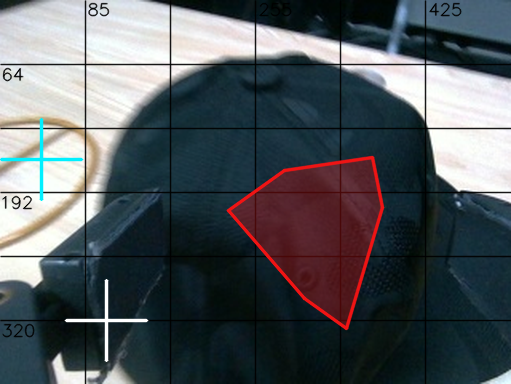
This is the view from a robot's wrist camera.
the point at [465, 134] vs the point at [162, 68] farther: The point at [162, 68]
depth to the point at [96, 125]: 337 millimeters
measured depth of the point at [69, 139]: 321 millimeters
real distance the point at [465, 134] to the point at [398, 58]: 169 millimeters
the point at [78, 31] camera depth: 500 millimeters
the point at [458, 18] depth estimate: 1414 millimeters
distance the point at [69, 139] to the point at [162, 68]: 153 millimeters
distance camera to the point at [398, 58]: 441 millimeters
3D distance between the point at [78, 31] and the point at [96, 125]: 251 millimeters
